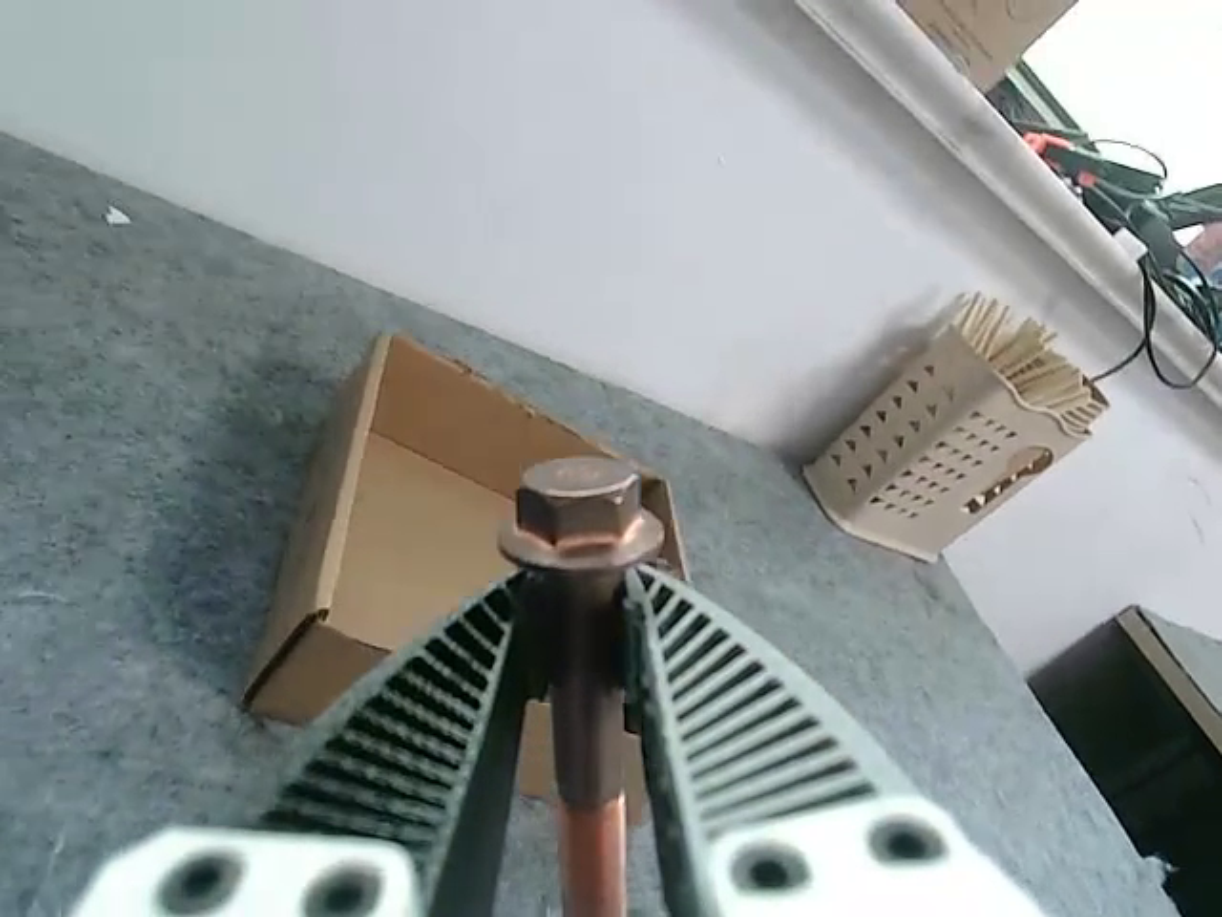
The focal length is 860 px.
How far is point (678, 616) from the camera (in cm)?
11.2
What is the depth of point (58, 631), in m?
0.24
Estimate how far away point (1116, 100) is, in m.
1.18
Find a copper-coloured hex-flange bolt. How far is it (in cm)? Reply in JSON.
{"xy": [579, 530], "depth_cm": 11.2}
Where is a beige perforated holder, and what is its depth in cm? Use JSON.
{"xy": [948, 444], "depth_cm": 61.0}
